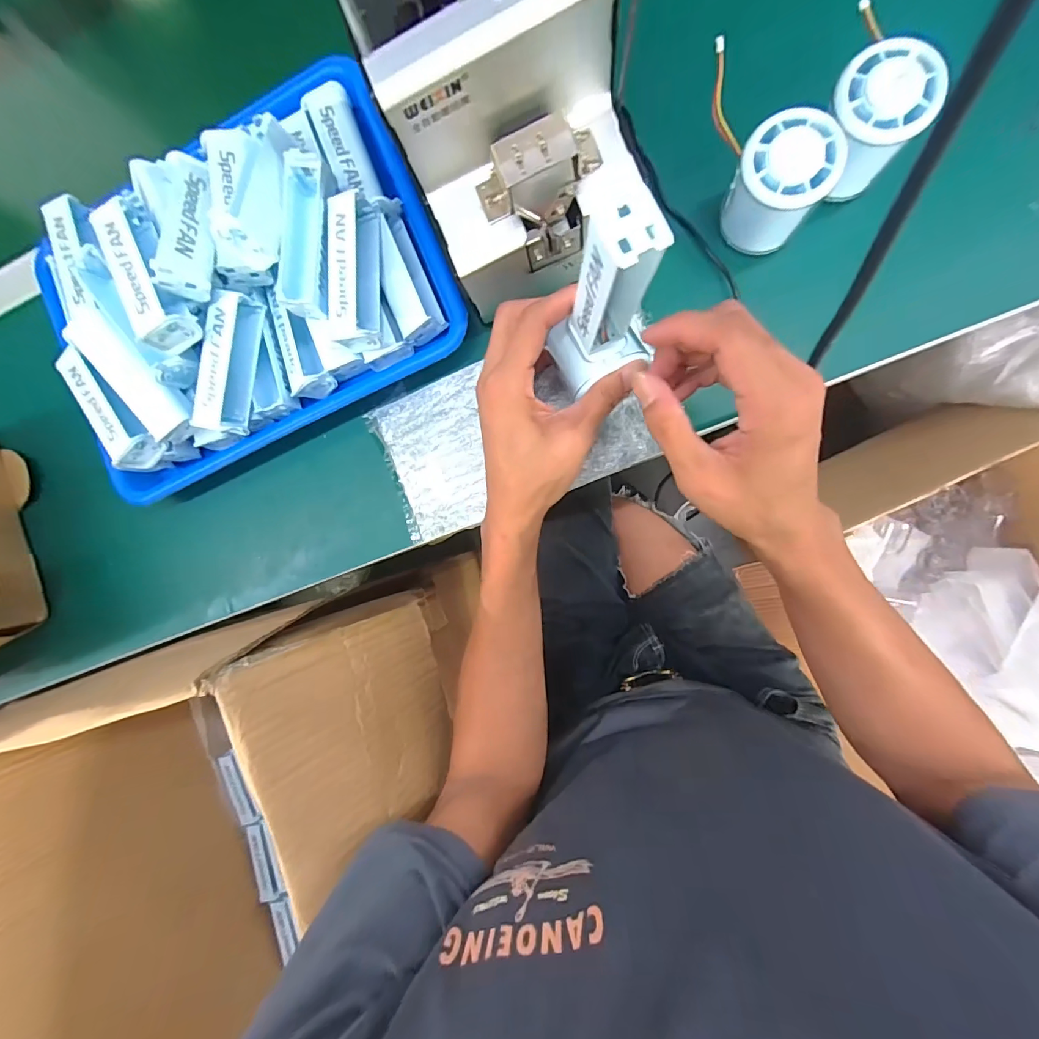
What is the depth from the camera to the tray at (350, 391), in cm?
33.7
